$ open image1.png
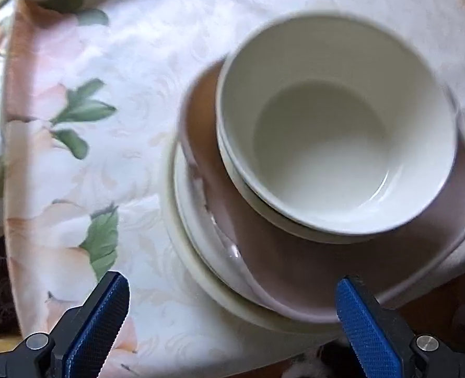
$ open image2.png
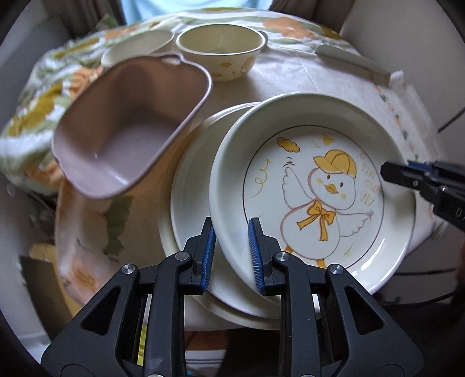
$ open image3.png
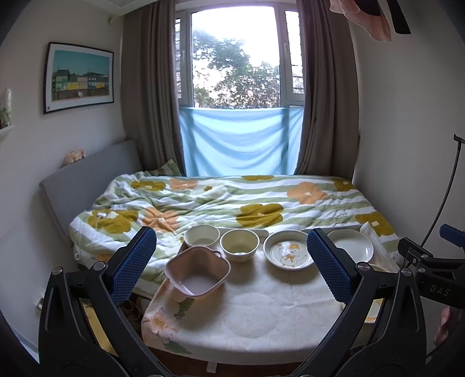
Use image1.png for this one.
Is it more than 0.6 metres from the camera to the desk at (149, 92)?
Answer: no
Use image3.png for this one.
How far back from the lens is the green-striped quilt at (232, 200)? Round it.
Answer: 1.19 metres
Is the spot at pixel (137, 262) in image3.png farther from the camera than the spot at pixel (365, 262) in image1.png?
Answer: no
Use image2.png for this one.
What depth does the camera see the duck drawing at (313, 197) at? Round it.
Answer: 0.13 metres
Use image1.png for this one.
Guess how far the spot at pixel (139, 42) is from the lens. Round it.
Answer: 0.27 metres
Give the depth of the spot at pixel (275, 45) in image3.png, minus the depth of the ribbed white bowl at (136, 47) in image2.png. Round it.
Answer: 1.14 metres
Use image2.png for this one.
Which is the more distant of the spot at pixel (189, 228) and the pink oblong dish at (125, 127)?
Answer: the pink oblong dish at (125, 127)
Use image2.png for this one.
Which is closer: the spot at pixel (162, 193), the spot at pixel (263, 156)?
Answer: the spot at pixel (162, 193)
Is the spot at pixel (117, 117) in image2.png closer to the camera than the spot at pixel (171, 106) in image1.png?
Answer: yes
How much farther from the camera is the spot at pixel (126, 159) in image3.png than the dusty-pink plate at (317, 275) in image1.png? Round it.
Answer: 1.26 metres
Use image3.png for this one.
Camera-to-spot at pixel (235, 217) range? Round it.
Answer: 1.01 metres
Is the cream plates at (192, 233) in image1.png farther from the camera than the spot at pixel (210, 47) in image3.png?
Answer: no
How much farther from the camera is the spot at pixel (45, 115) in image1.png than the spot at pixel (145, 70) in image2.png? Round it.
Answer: 0.09 metres
